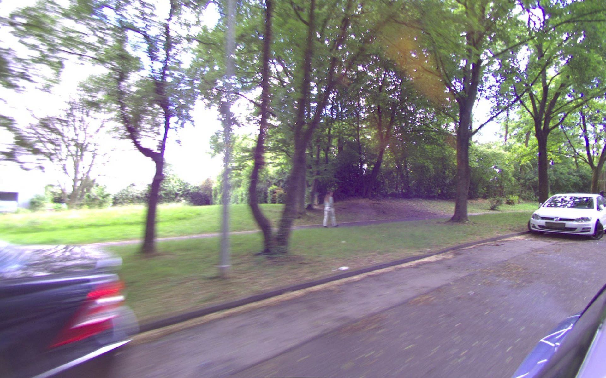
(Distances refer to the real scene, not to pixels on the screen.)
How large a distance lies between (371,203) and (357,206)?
6.57ft

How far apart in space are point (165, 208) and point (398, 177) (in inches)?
760

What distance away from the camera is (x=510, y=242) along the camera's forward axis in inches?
357

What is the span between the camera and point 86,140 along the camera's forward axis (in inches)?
254

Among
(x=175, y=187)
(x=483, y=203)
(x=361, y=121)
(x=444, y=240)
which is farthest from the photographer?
(x=175, y=187)

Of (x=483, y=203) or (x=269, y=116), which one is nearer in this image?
(x=269, y=116)

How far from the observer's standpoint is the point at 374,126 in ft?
92.2

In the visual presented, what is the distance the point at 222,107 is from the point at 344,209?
1618 cm

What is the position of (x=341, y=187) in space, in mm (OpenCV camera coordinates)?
(3554, 164, 25826)

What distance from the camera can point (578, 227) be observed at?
993 cm

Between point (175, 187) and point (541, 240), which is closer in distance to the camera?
point (541, 240)

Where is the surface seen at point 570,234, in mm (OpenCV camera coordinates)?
(9445, 1642, 10888)

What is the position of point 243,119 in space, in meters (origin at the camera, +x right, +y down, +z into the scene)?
(-3.94, -4.56, 22.41)

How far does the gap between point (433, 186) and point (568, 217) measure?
19533 millimetres

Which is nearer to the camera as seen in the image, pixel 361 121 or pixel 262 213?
pixel 262 213

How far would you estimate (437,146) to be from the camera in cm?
2544

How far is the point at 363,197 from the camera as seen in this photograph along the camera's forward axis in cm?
2508

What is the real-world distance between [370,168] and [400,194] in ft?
11.3

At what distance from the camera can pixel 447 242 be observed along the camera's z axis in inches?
338

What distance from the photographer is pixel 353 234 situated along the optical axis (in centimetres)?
982

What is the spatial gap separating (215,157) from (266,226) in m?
17.5

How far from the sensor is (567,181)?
36628 mm

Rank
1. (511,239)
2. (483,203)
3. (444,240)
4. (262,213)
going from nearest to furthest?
(262,213)
(444,240)
(511,239)
(483,203)
